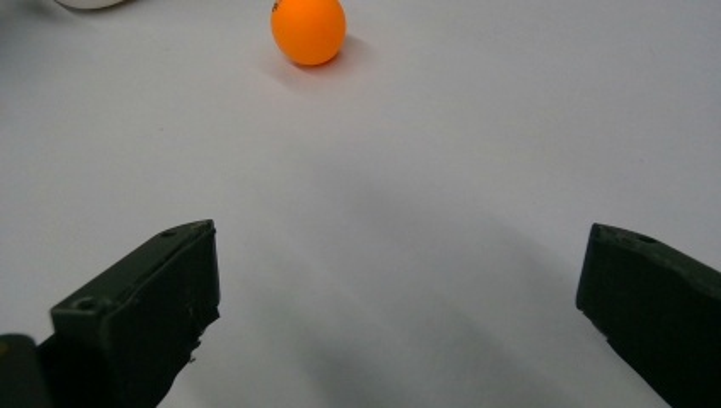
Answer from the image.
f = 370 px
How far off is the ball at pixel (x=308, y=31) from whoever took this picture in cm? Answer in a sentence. Along the camera's viewing axis, the ball at pixel (x=308, y=31) is 18.6 cm out.
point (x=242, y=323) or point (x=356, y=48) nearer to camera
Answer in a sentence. In this photo, of point (x=242, y=323) and point (x=356, y=48), the one closer to the camera is point (x=242, y=323).
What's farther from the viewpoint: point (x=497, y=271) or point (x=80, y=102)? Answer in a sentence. Measured from the camera, the farther of point (x=497, y=271) and point (x=80, y=102) is point (x=80, y=102).
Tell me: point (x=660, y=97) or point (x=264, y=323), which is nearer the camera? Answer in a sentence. From the camera's viewpoint, the closer of point (x=660, y=97) and point (x=264, y=323) is point (x=264, y=323).
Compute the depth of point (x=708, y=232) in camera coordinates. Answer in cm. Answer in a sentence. Measured from the camera, point (x=708, y=232) is 13.6 cm away.
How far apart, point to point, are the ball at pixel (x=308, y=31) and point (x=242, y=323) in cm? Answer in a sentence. The actual distance between the ball at pixel (x=308, y=31) and point (x=242, y=323) is close to 14.2 cm.
